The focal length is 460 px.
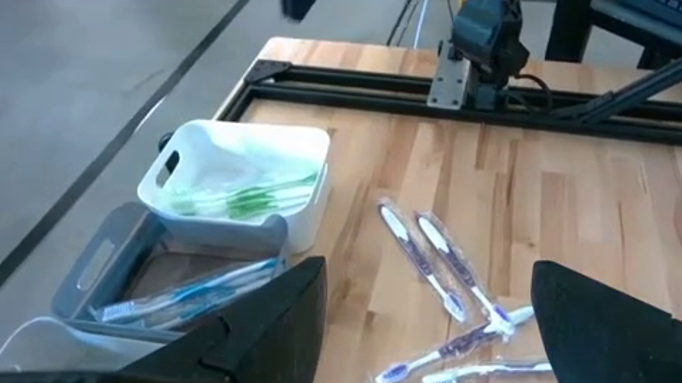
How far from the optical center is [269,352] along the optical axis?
72 millimetres

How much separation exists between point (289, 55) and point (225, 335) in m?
0.802

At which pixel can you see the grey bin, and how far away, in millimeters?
(172, 292), 496 millimeters

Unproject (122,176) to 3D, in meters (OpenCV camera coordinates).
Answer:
(-0.855, -0.058, 1.920)

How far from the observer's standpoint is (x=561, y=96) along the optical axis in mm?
656

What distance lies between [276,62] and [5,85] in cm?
230.8

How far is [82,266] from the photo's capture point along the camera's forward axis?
484 millimetres

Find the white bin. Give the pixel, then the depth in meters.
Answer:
(243, 193), 0.589 meters

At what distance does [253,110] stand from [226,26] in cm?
213.2

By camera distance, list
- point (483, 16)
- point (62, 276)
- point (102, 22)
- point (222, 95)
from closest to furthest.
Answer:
point (483, 16), point (62, 276), point (222, 95), point (102, 22)

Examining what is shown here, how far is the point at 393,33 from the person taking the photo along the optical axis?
242.6cm

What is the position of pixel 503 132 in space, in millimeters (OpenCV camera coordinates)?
(235, -85, 644)

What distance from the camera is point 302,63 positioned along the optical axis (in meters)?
0.804

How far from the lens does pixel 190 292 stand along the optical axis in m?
0.493

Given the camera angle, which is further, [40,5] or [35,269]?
[40,5]

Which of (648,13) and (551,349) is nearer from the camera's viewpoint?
(551,349)

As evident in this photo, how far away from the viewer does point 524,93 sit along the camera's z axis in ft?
2.184

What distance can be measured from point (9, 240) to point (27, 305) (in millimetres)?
329

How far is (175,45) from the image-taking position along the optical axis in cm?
257.8
